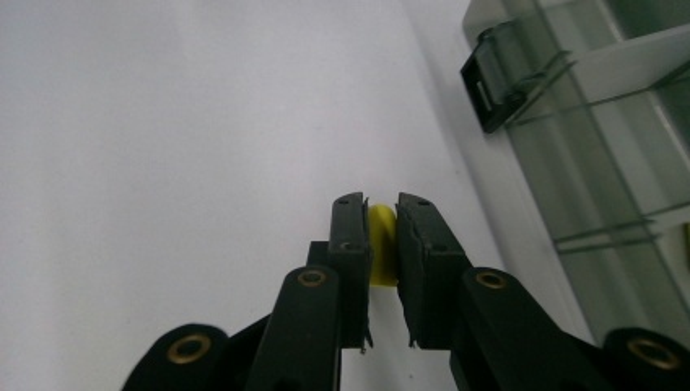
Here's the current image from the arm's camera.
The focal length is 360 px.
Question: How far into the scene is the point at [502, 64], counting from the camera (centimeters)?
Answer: That's 10.9 centimeters.

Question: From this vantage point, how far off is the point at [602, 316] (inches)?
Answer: Roughly 4.3 inches.

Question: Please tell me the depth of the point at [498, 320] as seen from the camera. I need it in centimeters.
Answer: Depth: 5.4 centimeters.

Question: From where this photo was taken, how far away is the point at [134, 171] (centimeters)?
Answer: 13.4 centimeters.

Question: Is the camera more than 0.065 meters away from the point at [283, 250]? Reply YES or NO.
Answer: YES.

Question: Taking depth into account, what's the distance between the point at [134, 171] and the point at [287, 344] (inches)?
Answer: About 4.5 inches apart.

